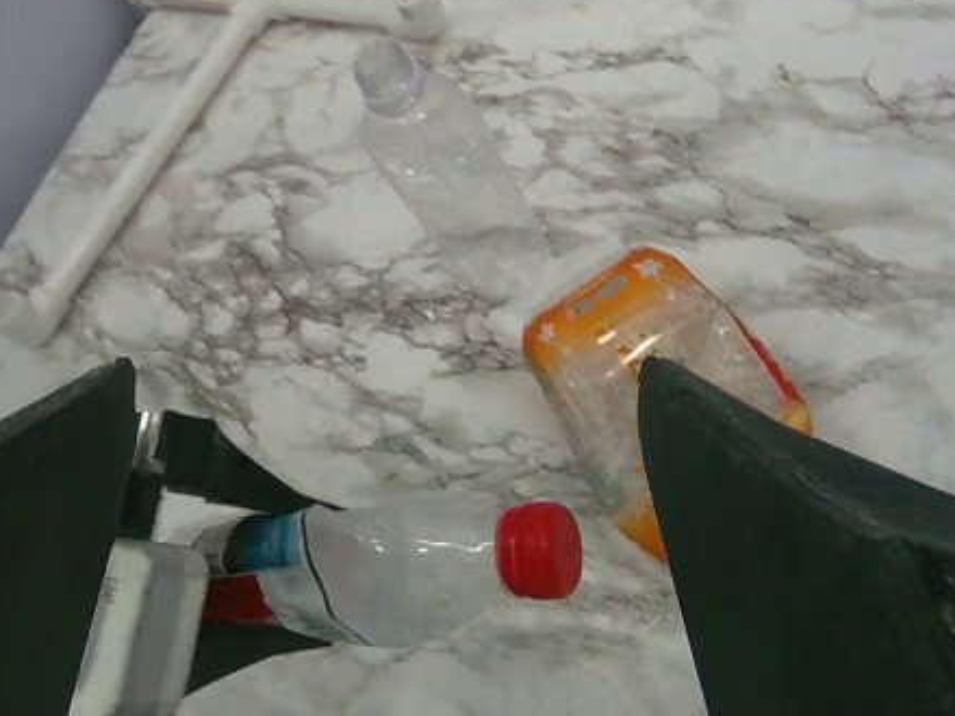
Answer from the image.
Suppose the image is mirrored top-to-bottom; is the plain bottle at pixel (426, 139) then positioned higher in it than the red cap at pixel (537, 534)? -> no
Which way should the gripper move sideways to back away from the red cap at pixel (537, 534), right or left, from the camera's view? -> left
Sorting items by how far they are from the camera, farthest first, does the red cap at pixel (537, 534) come after the plain bottle at pixel (426, 139)? -> yes
